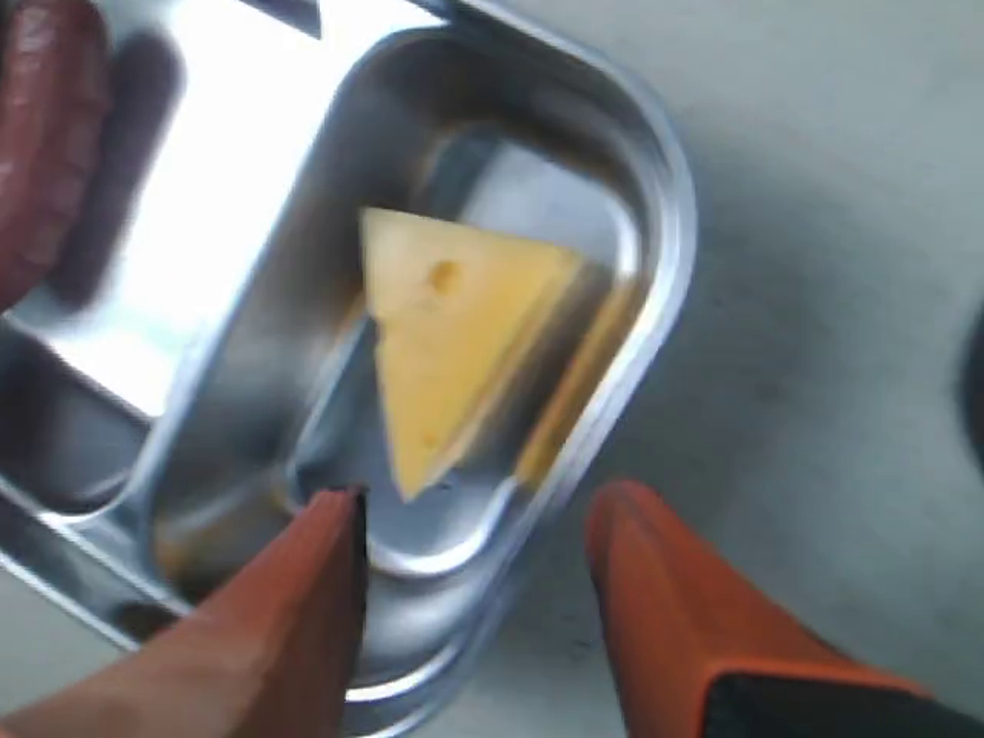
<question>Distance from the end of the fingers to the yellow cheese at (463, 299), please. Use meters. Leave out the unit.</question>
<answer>0.073</answer>
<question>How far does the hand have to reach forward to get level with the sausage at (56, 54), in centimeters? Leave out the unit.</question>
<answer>12.3</answer>
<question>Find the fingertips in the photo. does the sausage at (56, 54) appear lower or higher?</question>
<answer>higher</answer>
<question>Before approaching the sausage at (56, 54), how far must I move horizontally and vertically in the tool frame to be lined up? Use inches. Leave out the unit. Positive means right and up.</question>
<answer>[-4.6, 2.8]</answer>
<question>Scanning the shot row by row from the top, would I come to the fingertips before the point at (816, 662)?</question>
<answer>yes</answer>
